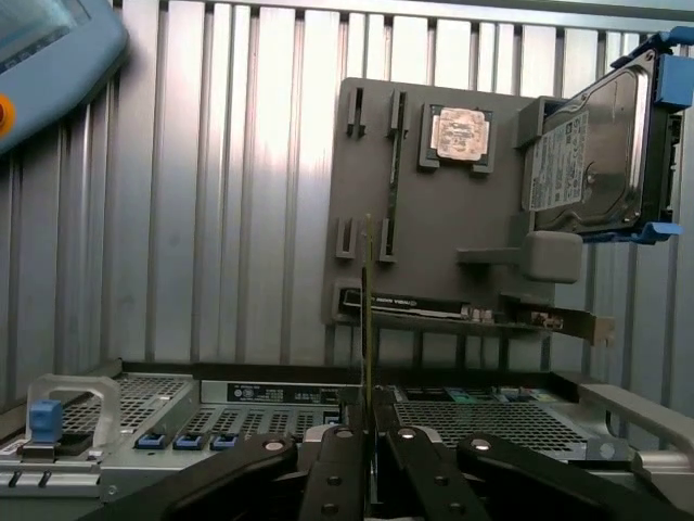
The z-distance from the camera to the surface at column 588, row 202 is 10.8 inches.
Straight-line distance, the surface at column 588, row 202 to the surface at column 86, row 343: 16.2 inches.
Measured from the camera, the surface at column 165, row 105 is 14.7 inches away.
The distance between the camera and the surface at column 455, row 460 comes out to 3.9 inches.
From the look of it, the surface at column 39, row 168 is 14.4 inches from the camera.
Looking through the camera, the surface at column 178, row 477 is about 3.3 inches away.
Relative to the camera, the surface at column 86, row 343 sits at a depth of 14.6 inches.
